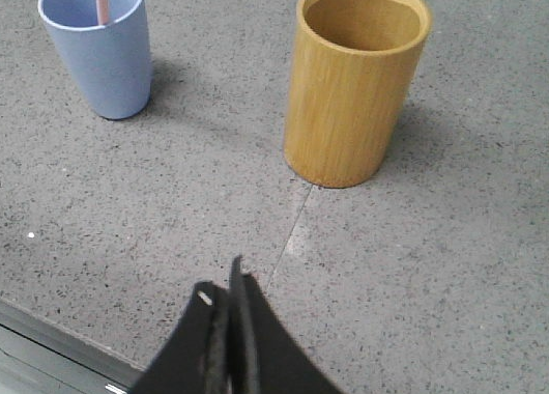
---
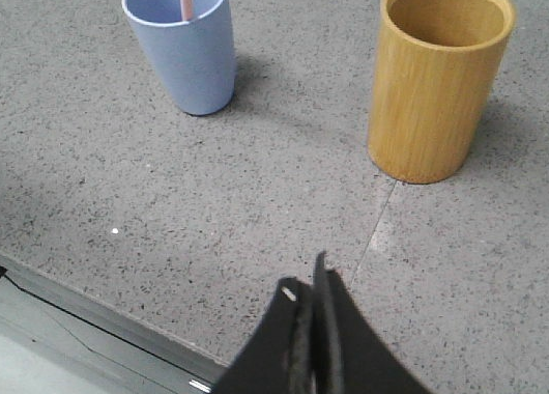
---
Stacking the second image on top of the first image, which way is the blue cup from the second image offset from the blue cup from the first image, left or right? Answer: right
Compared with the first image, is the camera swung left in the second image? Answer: yes
